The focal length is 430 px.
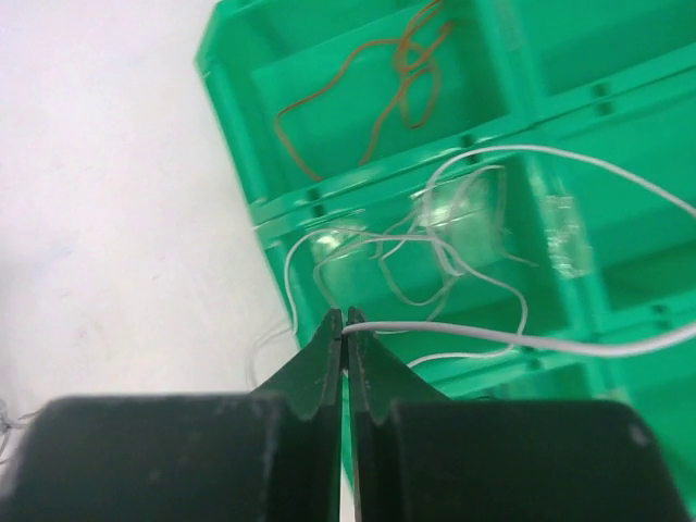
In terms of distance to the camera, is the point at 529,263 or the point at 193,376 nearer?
the point at 529,263

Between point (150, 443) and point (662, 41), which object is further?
point (662, 41)

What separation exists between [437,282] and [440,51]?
15.8 centimetres

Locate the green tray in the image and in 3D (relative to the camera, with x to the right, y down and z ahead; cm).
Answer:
(234,65), at (-7.4, -13.0, 27.2)

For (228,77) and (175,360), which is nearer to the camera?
(228,77)

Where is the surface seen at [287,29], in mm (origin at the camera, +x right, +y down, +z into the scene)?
(-39, -150, 267)

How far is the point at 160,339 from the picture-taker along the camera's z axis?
0.347m

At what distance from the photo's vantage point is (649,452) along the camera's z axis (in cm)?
3.1

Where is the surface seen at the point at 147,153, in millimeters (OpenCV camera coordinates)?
(-155, -87, 323)

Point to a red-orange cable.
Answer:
(405, 67)

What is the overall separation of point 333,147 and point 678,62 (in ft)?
0.653

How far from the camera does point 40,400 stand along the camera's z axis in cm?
37.0

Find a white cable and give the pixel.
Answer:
(511, 339)

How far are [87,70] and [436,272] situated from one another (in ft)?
0.994

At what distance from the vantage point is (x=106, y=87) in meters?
0.318

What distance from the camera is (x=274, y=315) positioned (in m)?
0.333

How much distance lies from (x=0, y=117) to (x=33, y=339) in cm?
18.3

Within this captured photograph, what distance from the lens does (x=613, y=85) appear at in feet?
0.693

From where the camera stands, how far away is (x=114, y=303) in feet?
1.138

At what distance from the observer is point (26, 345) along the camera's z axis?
36.3cm
